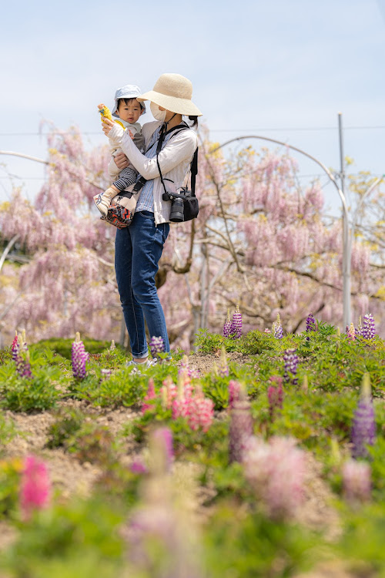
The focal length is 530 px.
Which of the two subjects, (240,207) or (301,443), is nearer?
(301,443)

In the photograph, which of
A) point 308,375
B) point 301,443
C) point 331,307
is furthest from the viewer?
point 331,307

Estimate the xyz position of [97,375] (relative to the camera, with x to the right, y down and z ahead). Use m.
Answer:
(-0.73, 0.66, 4.10)

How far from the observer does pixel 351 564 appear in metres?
2.04

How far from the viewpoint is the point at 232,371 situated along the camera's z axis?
400 centimetres

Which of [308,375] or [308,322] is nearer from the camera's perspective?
[308,375]

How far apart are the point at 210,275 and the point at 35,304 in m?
7.06

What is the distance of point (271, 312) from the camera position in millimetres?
17375

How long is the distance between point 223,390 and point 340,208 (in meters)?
13.2

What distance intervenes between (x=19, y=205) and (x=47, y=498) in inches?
622

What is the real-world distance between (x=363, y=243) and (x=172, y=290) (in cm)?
678

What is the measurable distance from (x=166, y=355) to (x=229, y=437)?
145cm

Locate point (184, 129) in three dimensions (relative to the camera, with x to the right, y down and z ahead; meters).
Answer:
(-0.07, -1.40, 4.69)

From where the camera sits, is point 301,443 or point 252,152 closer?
point 301,443

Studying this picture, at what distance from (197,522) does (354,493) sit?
719 millimetres

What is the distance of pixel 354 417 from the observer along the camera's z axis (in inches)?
124

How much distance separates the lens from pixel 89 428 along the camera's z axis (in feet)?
10.6

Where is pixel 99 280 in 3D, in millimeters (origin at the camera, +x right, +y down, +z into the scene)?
(-3024, -263, 17406)

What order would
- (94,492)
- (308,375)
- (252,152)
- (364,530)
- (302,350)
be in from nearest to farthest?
(364,530)
(94,492)
(308,375)
(302,350)
(252,152)

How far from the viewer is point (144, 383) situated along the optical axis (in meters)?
3.81

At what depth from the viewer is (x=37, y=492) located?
2.16 m

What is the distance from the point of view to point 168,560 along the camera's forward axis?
162 centimetres

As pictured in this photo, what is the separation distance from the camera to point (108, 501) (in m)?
2.40
